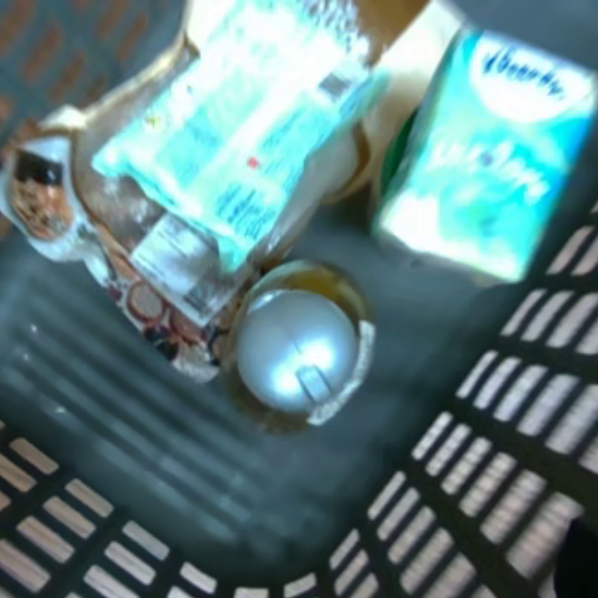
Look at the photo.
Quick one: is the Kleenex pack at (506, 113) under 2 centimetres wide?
no
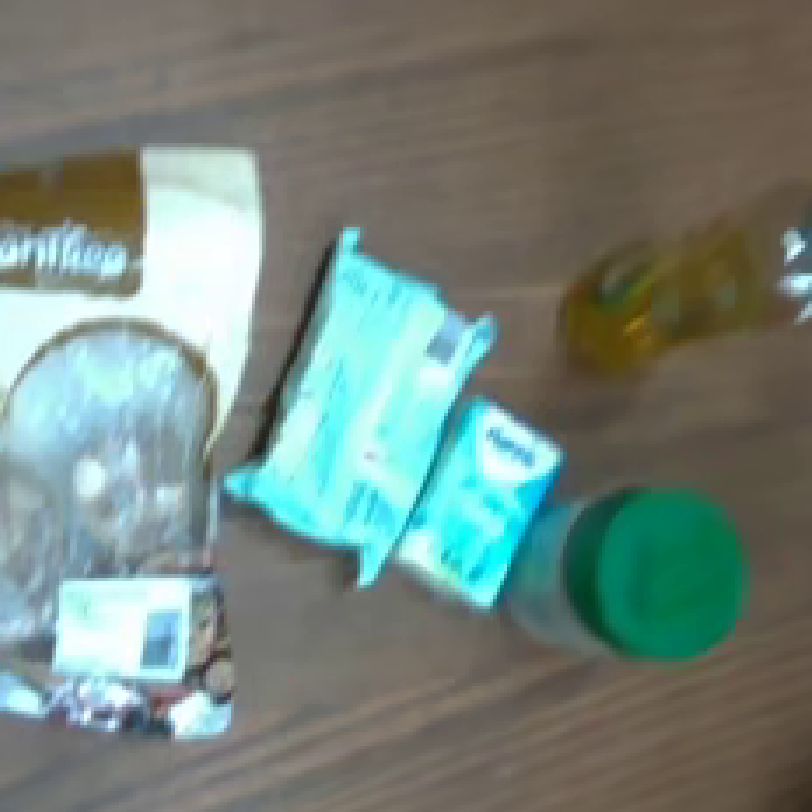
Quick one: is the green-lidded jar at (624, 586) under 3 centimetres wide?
no
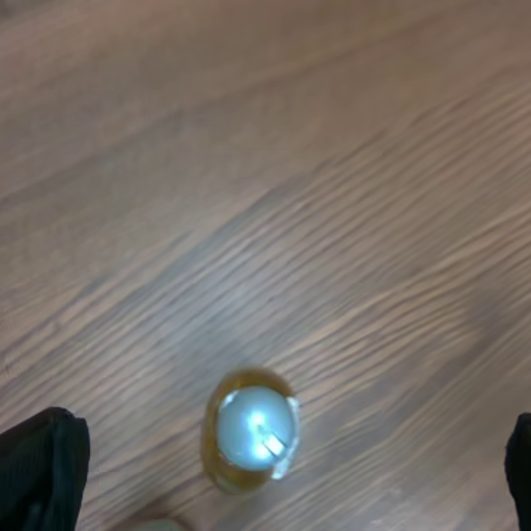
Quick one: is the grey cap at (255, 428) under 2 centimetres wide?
no
